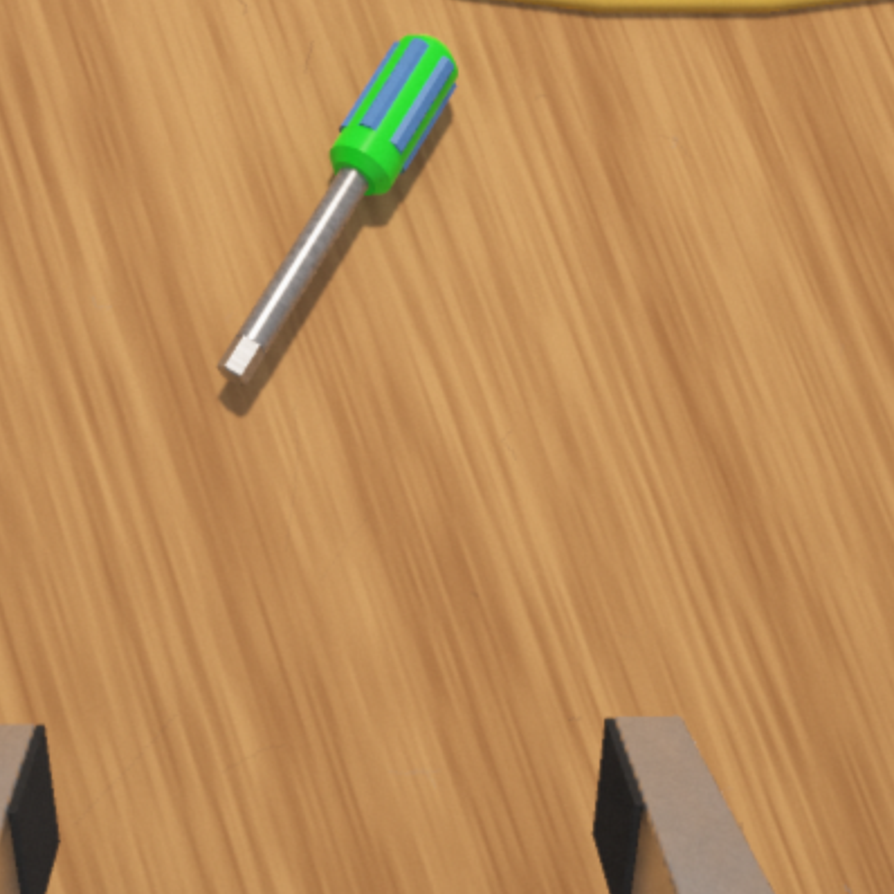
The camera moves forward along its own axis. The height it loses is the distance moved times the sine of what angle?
70°
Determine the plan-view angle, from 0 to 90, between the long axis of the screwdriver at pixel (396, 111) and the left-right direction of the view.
62°
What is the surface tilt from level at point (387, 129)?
7°
